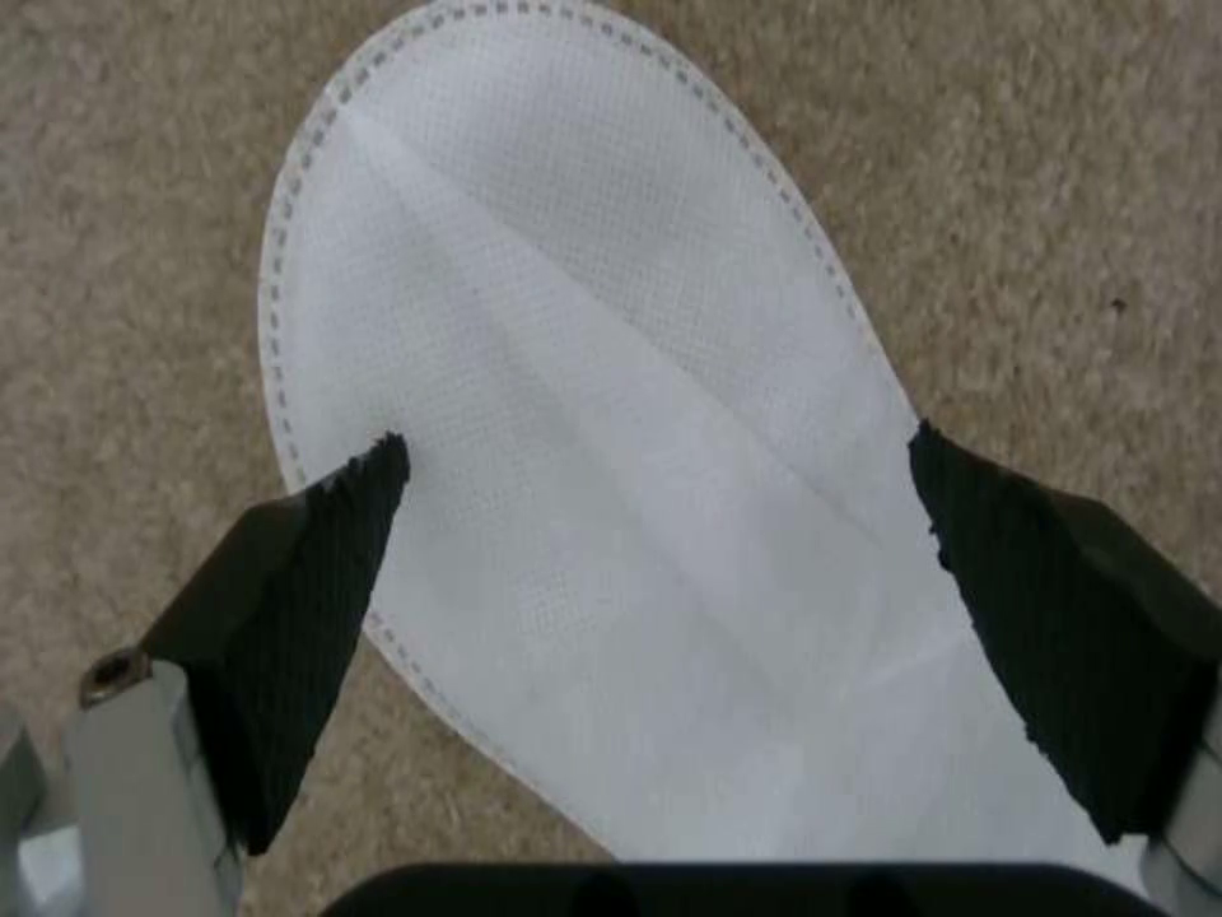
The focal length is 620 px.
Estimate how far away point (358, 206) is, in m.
0.121
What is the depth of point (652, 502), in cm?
13.2
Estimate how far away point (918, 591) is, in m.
0.142
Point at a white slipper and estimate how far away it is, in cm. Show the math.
Pixel: (663, 587)
Edges: (381, 648), (898, 385)
Size in the image = sqrt((898 - 381)**2 + (648 - 385)**2) = 580 px
Actual size ~ 12.2 cm
Depth = focal length * actual size / size in the image = 620 * 12.2 / 580 = 13.0 cm
